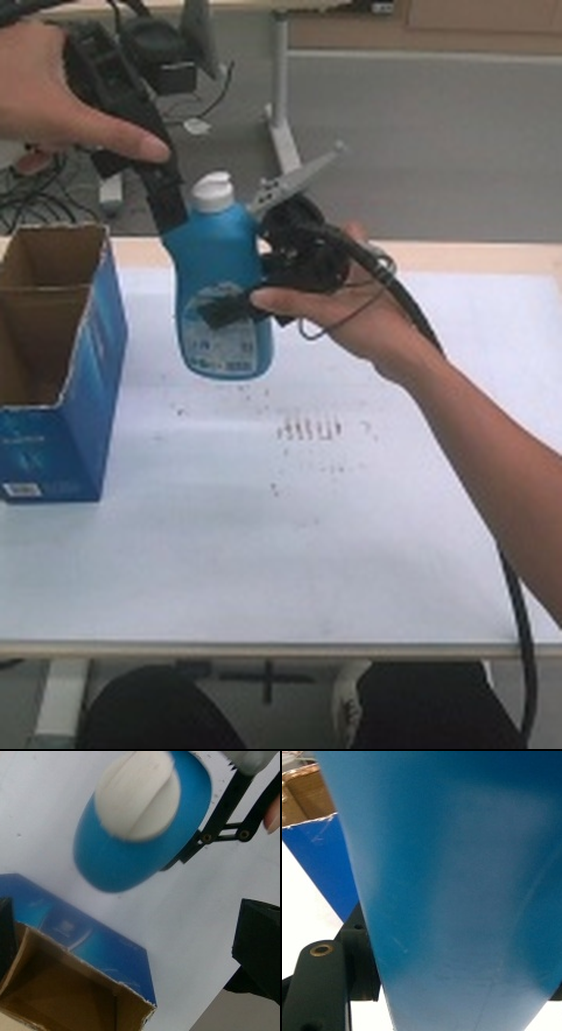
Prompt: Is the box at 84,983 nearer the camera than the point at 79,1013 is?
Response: No.

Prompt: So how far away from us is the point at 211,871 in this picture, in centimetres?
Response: The point at 211,871 appears at a camera distance of 41.0 cm.

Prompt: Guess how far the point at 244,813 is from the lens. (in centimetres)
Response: The distance from the camera to the point at 244,813 is 40.2 cm.

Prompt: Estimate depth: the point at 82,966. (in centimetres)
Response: The distance from the camera to the point at 82,966 is 41.0 cm.

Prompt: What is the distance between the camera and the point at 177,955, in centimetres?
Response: From the viewpoint of this photo, the point at 177,955 is 42.5 cm away.

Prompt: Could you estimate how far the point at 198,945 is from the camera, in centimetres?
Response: The point at 198,945 appears at a camera distance of 42.5 cm.

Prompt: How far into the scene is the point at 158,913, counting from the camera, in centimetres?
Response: From where the picture was taken, the point at 158,913 is about 41.3 cm away.

